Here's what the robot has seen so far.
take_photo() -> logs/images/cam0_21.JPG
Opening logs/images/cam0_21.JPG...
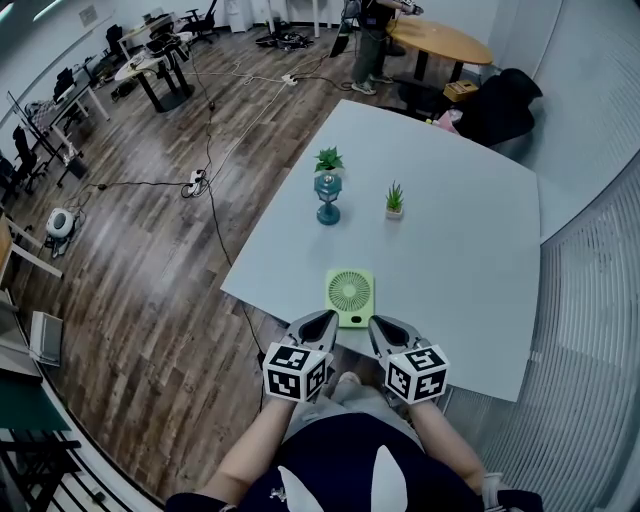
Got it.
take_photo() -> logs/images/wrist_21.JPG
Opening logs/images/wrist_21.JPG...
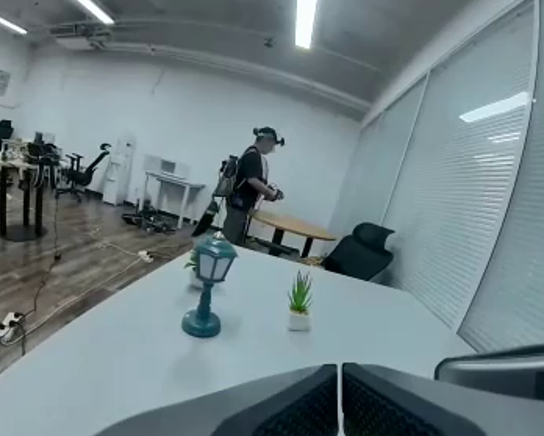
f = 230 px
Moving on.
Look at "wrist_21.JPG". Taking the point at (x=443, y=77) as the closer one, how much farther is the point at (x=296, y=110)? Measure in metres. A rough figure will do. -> The extra depth of the point at (x=296, y=110) over the point at (x=443, y=77) is 2.6 metres.
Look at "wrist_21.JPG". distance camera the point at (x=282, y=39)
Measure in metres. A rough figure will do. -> The point at (x=282, y=39) sits 3.2 metres from the camera.
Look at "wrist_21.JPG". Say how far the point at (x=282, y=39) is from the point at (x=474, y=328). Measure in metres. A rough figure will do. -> A straight line from the point at (x=282, y=39) to the point at (x=474, y=328) would be 4.1 metres long.
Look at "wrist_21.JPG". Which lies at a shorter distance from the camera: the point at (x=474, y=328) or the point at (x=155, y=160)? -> Between the point at (x=155, y=160) and the point at (x=474, y=328), the nearer to the camera turns out to be the point at (x=474, y=328).
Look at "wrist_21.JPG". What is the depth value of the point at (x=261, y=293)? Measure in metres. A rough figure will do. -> Looking through the camera, the point at (x=261, y=293) is about 0.7 metres away.
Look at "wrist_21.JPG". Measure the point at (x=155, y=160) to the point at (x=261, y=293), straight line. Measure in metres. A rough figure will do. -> The real-world distance between the point at (x=155, y=160) and the point at (x=261, y=293) is approximately 3.8 metres.
